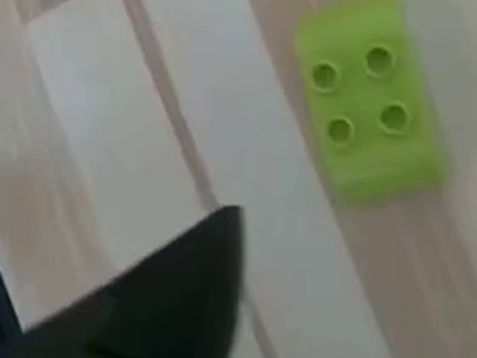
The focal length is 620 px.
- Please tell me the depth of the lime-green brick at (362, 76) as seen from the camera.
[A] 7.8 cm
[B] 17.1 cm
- B
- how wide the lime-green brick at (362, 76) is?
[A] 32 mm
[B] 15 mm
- A
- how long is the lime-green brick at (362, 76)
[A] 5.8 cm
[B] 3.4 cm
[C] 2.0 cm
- A
